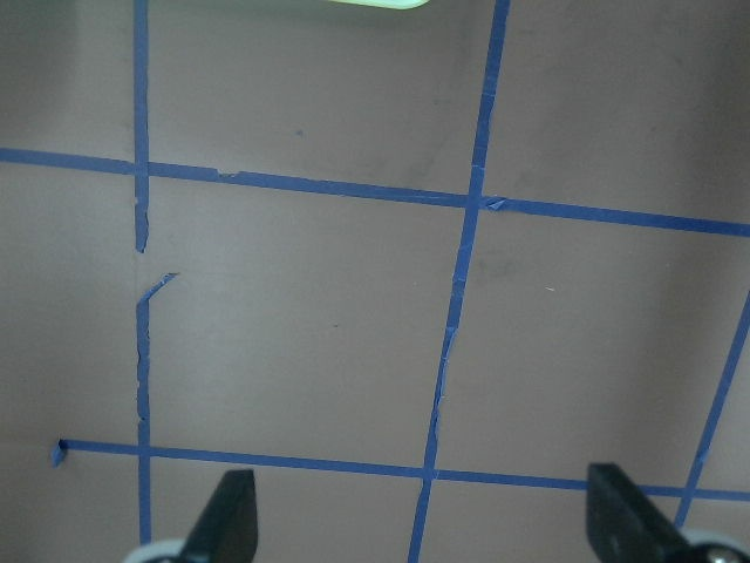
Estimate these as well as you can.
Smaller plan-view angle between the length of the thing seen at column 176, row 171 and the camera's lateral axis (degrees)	6
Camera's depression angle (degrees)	73
